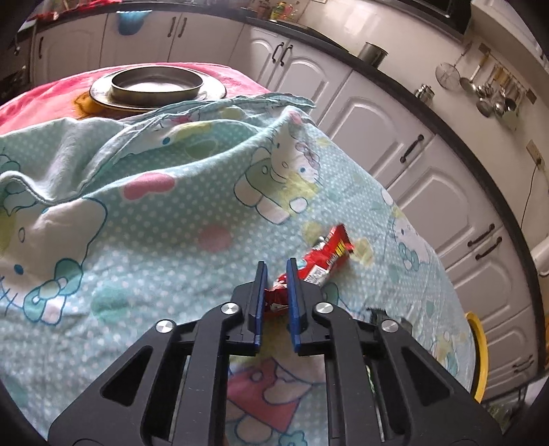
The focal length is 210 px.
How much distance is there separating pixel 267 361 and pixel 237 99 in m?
0.274

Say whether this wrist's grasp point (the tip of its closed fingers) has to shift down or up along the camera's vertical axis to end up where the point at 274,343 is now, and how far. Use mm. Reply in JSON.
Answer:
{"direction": "down", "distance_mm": 37}

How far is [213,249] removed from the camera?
126 mm

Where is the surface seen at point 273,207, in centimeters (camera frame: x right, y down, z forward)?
(0.0, -0.9, 16.9)

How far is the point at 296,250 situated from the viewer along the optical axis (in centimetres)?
15.3

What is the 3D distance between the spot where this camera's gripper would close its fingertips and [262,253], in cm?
1.7

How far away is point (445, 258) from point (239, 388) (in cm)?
82.1

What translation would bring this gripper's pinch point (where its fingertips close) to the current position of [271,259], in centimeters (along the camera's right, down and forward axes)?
(-0.2, -0.7, 0.9)

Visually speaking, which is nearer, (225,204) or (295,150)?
(225,204)

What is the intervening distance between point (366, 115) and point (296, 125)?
0.589 metres

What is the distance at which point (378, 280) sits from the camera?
17.1cm

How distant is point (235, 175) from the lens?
152 millimetres

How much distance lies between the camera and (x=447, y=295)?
8.33 inches

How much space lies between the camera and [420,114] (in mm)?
511

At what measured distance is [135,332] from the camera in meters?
0.072

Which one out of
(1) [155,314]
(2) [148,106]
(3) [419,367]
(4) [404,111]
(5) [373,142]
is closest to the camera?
(3) [419,367]

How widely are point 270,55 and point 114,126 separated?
1.101 meters

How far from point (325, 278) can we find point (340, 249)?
0.032m

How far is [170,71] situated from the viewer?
241mm

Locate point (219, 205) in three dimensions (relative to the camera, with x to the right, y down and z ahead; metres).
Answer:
(-0.038, -0.009, 0.141)

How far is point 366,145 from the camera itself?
71.3 cm

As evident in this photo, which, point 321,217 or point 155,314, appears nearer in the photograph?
point 155,314

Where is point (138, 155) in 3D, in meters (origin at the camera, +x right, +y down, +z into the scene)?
(-0.098, -0.045, 0.125)

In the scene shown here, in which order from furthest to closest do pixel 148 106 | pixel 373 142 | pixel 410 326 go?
pixel 373 142, pixel 148 106, pixel 410 326

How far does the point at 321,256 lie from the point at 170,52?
51.58 inches

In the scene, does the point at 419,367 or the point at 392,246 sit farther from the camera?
the point at 392,246

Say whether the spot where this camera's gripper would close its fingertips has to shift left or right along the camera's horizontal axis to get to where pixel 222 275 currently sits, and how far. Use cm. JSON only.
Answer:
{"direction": "left", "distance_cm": 3.0}
